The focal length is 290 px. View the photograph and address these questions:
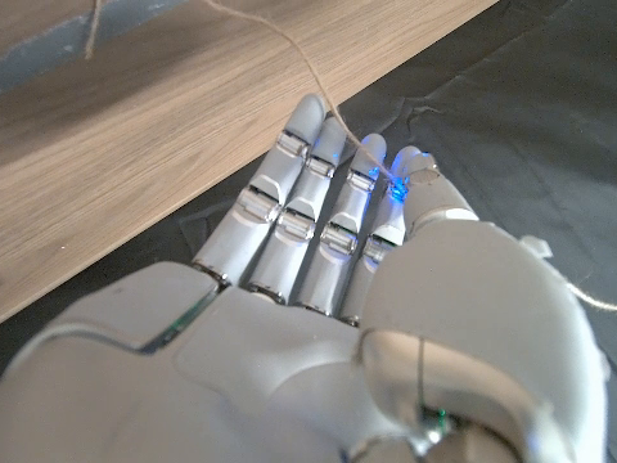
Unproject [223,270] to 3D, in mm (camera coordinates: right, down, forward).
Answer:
(-27, 12, 93)

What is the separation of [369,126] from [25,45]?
0.400m

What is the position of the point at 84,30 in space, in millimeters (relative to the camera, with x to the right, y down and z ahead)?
(-132, -110, 183)

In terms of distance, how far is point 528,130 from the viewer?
1.600 feet

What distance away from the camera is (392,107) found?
1.581ft

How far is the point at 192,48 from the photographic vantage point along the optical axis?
236 millimetres

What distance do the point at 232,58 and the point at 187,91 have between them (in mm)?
49

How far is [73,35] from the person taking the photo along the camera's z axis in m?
0.183

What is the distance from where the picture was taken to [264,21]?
0.842 feet

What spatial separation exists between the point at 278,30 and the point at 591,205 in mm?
572

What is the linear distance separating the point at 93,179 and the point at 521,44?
2.398ft

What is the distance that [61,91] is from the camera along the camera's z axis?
204 millimetres

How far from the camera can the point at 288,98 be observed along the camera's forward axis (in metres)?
0.376

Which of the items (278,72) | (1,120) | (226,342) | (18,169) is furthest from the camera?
(278,72)

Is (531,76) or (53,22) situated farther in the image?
(531,76)

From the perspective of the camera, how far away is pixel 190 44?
0.233 m

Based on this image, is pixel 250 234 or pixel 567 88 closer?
pixel 250 234

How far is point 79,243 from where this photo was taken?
34.8cm

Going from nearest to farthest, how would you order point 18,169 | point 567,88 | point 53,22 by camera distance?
point 53,22, point 18,169, point 567,88

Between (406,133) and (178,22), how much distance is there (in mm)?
365

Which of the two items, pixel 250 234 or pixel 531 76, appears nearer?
pixel 250 234

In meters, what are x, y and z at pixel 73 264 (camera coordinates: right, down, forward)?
(-0.291, 0.039, 0.377)

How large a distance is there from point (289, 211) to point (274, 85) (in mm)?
266
